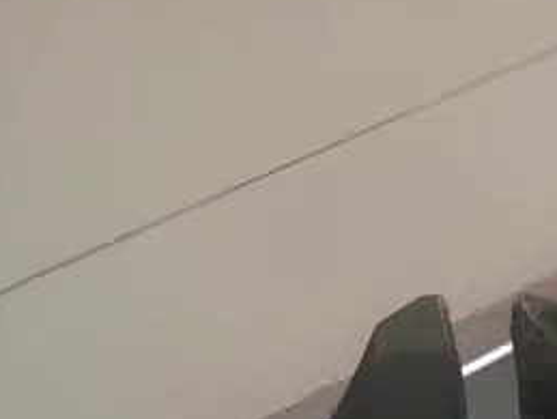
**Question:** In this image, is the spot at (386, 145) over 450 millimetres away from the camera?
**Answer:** no

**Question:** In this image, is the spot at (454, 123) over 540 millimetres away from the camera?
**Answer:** no

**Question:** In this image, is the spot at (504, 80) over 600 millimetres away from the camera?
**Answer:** no

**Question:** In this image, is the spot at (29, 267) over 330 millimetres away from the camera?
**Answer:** no

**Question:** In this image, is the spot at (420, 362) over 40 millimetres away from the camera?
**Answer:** yes

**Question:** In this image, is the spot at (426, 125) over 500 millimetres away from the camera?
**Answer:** no

